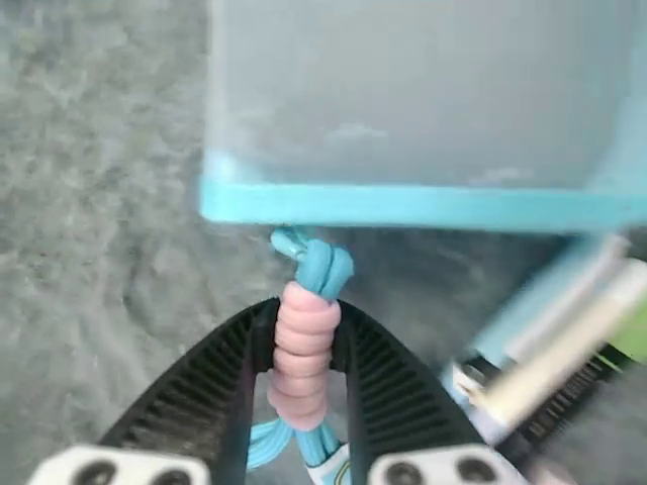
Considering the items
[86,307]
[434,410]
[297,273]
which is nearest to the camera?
[434,410]

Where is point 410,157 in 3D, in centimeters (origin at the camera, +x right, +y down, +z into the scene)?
(2.3, -2.5, 13.3)

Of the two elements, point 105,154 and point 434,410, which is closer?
point 434,410

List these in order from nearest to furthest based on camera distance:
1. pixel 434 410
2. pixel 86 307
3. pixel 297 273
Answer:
1. pixel 434 410
2. pixel 297 273
3. pixel 86 307

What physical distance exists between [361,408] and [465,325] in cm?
6.6

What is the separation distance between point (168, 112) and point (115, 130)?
0.016m

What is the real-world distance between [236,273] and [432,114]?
0.247ft

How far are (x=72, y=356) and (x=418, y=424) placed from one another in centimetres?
11.7

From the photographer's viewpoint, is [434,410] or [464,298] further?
[464,298]

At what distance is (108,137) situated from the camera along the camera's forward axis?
13.1cm

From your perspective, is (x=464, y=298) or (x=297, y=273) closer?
(x=297, y=273)

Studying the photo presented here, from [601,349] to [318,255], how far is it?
3.71 inches

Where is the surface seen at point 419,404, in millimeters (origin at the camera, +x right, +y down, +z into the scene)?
(17, 32, 92)

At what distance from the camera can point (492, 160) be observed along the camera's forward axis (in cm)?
13.3

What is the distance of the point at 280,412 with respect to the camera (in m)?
0.127

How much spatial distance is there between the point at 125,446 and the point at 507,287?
113 mm

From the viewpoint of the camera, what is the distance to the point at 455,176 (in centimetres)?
13.4

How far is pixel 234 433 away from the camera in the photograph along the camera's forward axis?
0.295ft

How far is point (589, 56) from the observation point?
0.126 m

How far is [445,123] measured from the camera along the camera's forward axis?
0.429 feet

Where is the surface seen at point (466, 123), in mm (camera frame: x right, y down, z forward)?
(38, -34, 131)

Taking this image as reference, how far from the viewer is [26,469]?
0.158 m

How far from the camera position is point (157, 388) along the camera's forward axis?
92 mm
